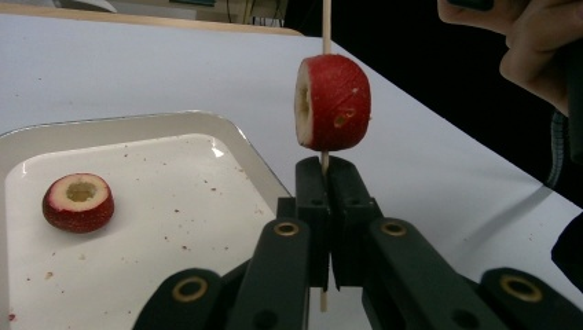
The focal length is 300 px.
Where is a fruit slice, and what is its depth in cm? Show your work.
Location: (77, 201)
Edge pixels: (78, 173), (78, 233)
Size in pixels = 233 - 173 = 60 px
Real size: about 3.1 cm
Depth = focal length * real size / size in pixels = 300 * 3.1 / 60 = 15.5 cm
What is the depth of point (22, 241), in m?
0.144
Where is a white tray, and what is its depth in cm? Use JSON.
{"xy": [197, 189], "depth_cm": 19.9}
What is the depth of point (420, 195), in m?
0.267
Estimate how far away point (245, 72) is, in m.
0.361
